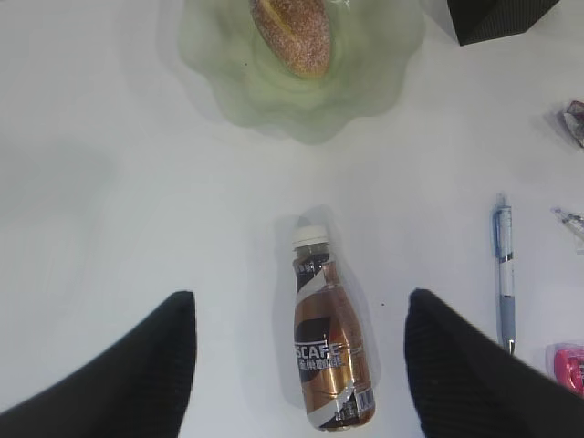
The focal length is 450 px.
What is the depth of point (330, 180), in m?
0.44
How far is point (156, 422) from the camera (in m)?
0.09
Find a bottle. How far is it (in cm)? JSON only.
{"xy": [328, 357], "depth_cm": 35.8}
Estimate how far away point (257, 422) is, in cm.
40.4
